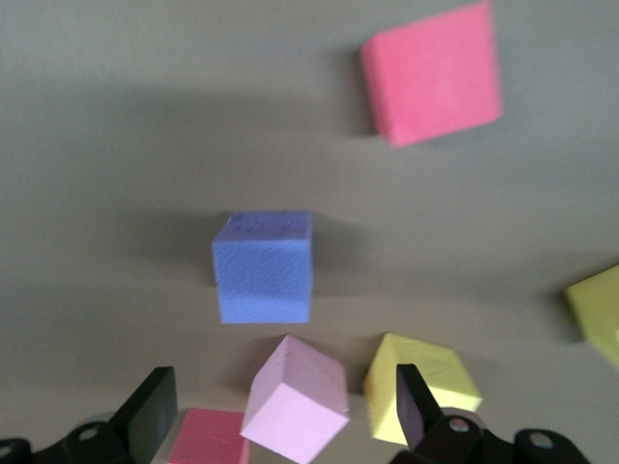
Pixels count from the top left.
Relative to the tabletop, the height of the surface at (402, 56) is 6.3 cm.
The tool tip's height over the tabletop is 14.3 cm.
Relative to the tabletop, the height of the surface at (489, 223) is 0.0 cm.
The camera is 27.7 cm above the tabletop.
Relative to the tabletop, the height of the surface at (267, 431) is 6.2 cm.
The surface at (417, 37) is 6.3 cm above the tabletop.
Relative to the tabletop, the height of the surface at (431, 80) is 6.3 cm.
